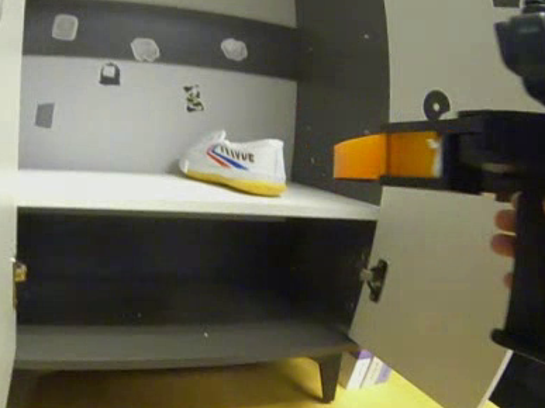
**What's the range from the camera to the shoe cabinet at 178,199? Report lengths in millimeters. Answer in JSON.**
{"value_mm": 463}

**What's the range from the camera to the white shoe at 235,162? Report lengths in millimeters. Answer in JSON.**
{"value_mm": 584}

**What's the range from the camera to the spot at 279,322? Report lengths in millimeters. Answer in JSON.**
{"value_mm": 635}

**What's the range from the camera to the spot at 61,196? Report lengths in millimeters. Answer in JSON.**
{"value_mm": 424}

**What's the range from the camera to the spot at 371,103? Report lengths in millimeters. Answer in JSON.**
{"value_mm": 643}

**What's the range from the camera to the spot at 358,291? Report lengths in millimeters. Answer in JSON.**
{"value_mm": 633}

